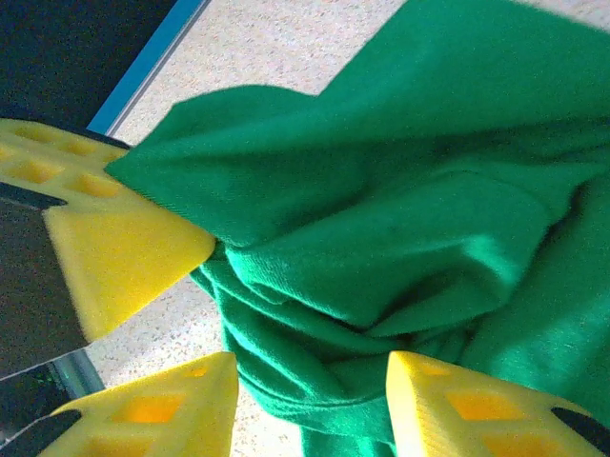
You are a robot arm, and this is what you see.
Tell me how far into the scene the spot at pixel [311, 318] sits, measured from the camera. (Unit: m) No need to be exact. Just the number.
0.11
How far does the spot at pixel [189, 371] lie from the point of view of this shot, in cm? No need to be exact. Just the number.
8
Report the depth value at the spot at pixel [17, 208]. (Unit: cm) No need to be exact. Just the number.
7
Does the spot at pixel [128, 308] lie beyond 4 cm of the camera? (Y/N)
Y
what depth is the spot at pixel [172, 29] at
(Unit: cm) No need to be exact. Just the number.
59
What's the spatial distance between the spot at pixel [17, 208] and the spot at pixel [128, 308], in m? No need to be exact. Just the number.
0.03
